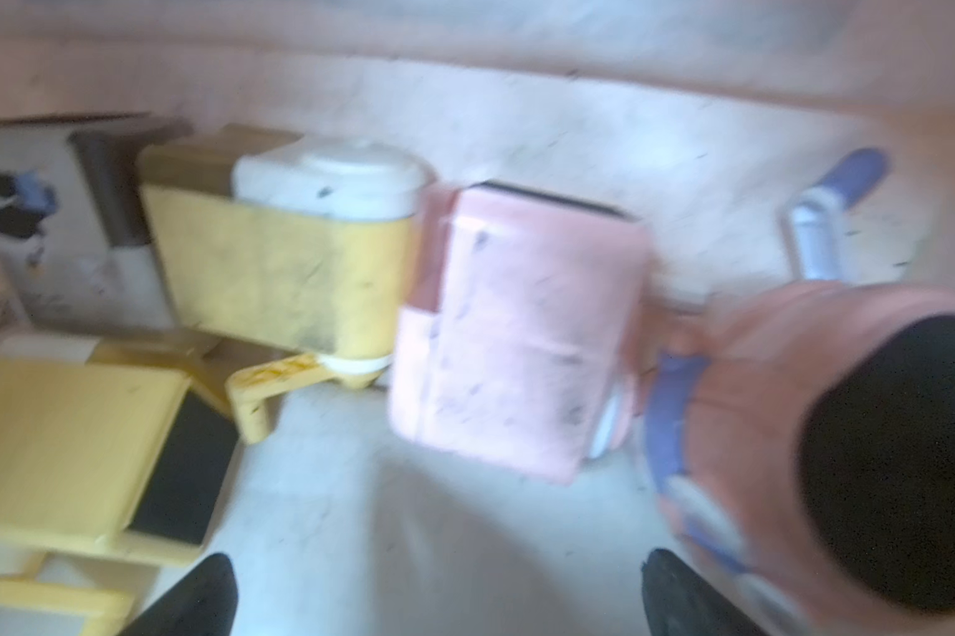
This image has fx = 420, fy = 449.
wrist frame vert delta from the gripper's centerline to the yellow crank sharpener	Up by 6.5 cm.
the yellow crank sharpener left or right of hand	Left.
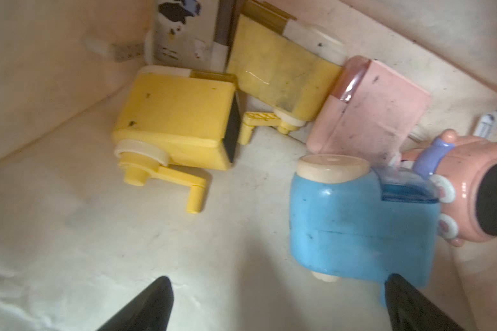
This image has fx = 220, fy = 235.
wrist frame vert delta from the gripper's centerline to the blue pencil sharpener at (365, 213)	Up by 1.1 cm.
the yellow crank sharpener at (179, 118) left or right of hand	Left.
